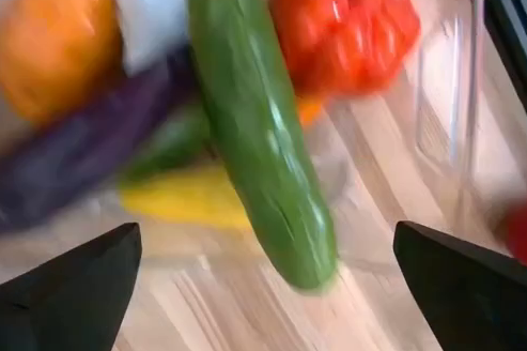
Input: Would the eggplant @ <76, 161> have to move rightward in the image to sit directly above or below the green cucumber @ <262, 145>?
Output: yes
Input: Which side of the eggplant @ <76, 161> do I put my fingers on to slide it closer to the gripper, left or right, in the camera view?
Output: left
